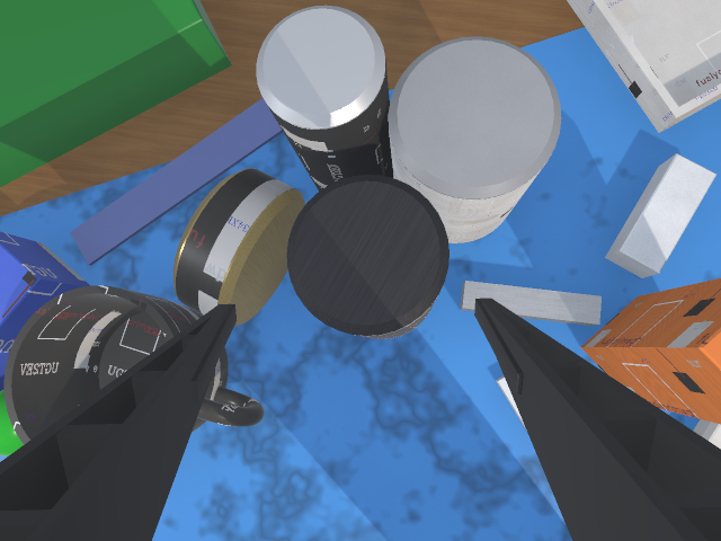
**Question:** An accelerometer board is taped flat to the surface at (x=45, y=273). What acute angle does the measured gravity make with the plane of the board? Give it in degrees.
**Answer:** 0

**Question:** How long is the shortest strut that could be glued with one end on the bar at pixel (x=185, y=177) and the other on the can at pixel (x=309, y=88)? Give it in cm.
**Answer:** 2.2

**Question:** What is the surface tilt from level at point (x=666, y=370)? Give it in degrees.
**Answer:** 90

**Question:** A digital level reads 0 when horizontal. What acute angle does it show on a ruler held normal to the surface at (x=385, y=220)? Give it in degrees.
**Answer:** 90

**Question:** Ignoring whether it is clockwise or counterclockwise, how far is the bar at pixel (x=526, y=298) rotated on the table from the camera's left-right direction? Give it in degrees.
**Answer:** 7

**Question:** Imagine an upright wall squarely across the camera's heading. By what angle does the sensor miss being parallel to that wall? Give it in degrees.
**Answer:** 81

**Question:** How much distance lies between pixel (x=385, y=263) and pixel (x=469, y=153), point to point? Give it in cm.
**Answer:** 6.1

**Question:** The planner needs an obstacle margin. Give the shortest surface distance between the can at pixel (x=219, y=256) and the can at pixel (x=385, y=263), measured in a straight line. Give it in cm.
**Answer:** 2.3

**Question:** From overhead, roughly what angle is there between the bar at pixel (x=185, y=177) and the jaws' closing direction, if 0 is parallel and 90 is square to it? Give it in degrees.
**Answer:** 33

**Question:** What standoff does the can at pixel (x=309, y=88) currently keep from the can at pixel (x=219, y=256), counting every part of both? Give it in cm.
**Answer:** 1.0

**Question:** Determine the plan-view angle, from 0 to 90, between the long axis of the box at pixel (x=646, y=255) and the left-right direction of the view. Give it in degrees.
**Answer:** 58

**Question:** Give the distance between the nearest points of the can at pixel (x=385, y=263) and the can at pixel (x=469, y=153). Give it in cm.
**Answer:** 0.7

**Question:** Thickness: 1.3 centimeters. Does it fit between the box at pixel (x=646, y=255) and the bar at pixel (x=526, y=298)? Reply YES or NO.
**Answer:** YES

